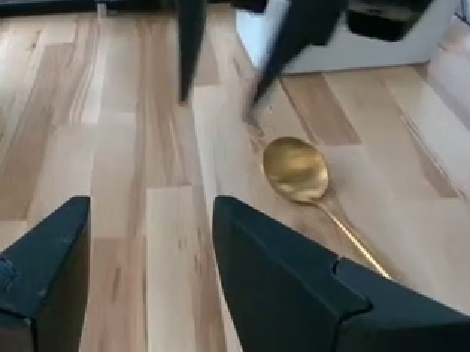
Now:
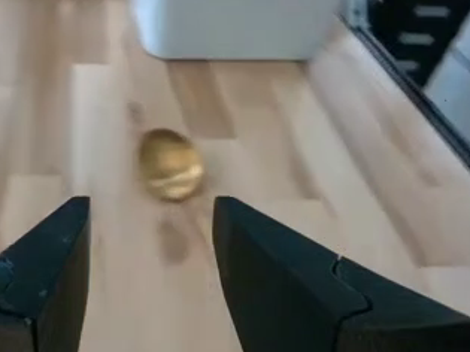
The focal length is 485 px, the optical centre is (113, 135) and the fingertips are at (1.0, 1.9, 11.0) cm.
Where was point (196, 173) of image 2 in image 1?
[323, 177]
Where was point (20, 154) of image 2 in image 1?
[151, 170]
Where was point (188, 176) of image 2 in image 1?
[316, 181]
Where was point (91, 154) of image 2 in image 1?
[218, 166]
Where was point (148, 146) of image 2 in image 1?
[272, 156]
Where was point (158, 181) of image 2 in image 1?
[286, 186]
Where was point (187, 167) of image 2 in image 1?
[313, 172]
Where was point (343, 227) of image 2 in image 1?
out of view
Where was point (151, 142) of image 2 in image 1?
[274, 151]
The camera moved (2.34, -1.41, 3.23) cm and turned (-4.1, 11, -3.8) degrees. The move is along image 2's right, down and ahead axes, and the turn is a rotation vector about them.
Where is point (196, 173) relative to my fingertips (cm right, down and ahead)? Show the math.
Same point in image 1: (323, 177)
Lens distortion: small, but the parallax is too slight for a reliable depth
Depth by eye: about 34.7 cm
Right of the camera = (x - centre x) * depth / focal length = (196 - 113) * 34.7 / 485 = 5.9 cm
Down from the camera = (y - centre y) * depth / focal length = (173 - 135) * 34.7 / 485 = 2.7 cm
From the fingertips = (right, down, depth) - fingertips = (5.9, 2.7, 34.7) - (1.0, 1.9, 11.0) = (4.9, 0.8, 23.7) cm
Would closing now pinch that exact spot? no
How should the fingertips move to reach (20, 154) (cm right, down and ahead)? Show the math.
Same point in image 1: (151, 170)
Lens distortion: small
Corrected for the turn = (151, 170) rotated by (4.1, -11, 3.8) degrees = (56, 135)
Shift in x = 56 - 20 = 36 px
Pixels from centre = 56 - 113 = -57 px
Depth = (focal length * move right - pixels from centre * move ahead) / shift = (485 * 2.34 - (-57) * 3.23) / 36 = (1134.9 - (-184.11)) / 36 = 1319.01 / 36 = 36.6 cm
Right of the camera = (x - centre x) * depth / focal length = (20 - 113) * 36.6 / 485 = -7.0 cm
Down from the camera = (y - centre y) * depth / focal length = (154 - 135) * 36.6 / 485 = 1.4 cm
From the fingertips = (right, down, depth) - fingertips = (-7.0, 1.4, 36.6) - (1.0, 1.9, 11.0) = (-8.0, -0.5, 25.6) cm
Would closing now pinch that exact spot? no
